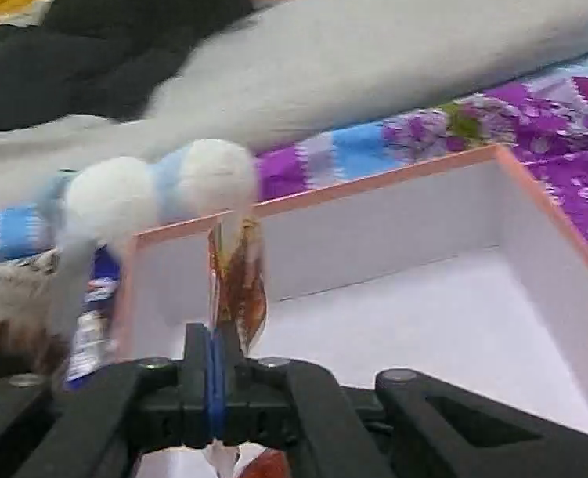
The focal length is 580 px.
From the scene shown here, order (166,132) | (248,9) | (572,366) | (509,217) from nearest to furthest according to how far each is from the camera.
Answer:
(572,366)
(509,217)
(166,132)
(248,9)

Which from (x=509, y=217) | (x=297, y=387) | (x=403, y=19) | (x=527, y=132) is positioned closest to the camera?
(x=297, y=387)

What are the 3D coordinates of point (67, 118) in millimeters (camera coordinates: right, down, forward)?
(-338, -181, 816)

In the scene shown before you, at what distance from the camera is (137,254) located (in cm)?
48.1

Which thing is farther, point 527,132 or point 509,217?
point 527,132

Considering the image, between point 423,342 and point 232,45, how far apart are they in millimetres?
642

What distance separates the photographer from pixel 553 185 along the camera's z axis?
588mm

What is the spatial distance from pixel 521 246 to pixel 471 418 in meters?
0.44

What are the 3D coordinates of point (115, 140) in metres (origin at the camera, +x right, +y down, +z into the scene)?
(-0.241, -0.134, 0.757)

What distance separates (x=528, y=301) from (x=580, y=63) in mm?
488

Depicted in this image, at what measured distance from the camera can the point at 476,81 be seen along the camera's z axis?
0.74m

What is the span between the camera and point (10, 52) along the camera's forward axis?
32.49 inches

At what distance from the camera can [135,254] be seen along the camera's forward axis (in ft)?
1.56

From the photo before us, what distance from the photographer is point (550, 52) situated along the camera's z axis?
765 millimetres

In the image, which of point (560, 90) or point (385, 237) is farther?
point (560, 90)

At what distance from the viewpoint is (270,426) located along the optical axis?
0.10 meters

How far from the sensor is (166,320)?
1.748ft

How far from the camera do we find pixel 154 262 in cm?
50.4

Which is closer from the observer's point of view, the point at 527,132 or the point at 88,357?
the point at 88,357

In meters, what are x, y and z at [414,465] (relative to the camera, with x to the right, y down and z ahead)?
(0.018, 0.032, 0.076)

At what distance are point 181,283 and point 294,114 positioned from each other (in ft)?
0.95

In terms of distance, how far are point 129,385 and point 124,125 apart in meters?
0.75

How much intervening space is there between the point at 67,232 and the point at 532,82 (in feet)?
1.97
